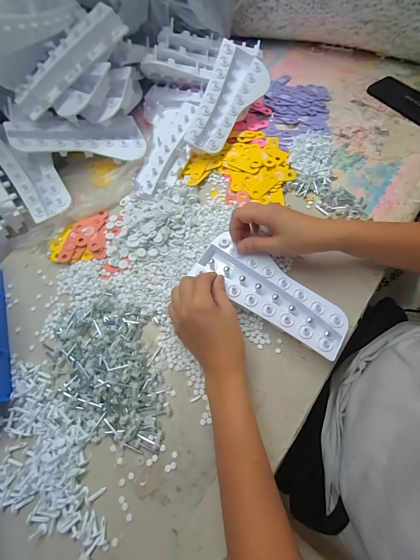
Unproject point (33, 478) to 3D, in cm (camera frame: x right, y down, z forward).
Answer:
(-21.5, 24.1, 31.0)

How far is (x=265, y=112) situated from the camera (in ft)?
1.870

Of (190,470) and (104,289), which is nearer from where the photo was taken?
(190,470)

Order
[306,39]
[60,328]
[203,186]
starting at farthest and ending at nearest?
[306,39]
[203,186]
[60,328]

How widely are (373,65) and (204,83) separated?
1.506 feet

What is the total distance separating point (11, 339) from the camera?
388 mm

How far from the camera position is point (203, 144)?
1.577 feet

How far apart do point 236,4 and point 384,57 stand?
0.393 metres

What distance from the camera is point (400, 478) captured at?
0.797 ft

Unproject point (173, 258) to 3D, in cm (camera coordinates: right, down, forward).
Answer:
(-6.1, -3.7, 42.4)

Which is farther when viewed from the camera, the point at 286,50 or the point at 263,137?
the point at 286,50

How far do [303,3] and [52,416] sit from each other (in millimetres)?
934

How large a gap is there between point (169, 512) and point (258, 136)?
63.4cm

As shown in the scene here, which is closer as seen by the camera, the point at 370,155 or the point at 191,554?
the point at 191,554

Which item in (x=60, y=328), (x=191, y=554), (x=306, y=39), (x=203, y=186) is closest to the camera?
(x=191, y=554)

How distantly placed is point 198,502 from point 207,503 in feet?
0.034

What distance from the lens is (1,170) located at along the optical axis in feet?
1.493

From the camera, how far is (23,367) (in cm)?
36.7

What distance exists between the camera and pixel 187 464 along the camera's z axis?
1.037 ft

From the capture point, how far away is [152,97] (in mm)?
557

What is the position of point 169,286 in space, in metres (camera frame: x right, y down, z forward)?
(-0.066, 0.010, 0.407)

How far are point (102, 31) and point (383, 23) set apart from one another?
0.596 meters

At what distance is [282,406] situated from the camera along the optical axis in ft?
1.090
